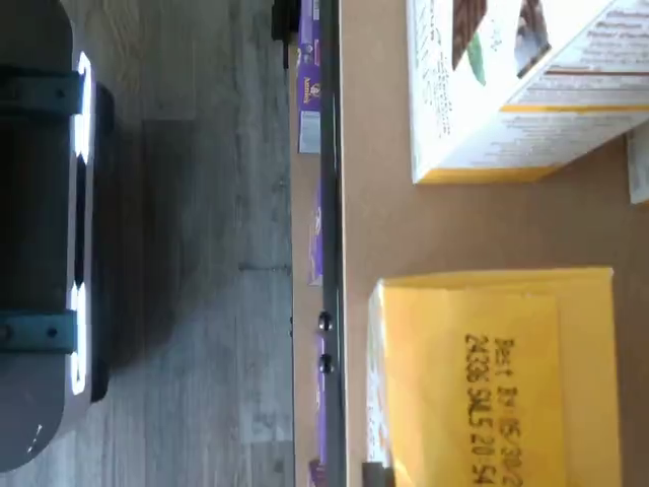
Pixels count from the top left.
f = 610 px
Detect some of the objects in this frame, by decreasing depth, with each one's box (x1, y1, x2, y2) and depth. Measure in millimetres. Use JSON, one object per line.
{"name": "purple box", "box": [308, 184, 322, 286], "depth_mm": 762}
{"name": "purple box", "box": [297, 0, 321, 154], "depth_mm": 724}
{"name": "white and yellow box", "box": [408, 0, 649, 183], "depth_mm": 155}

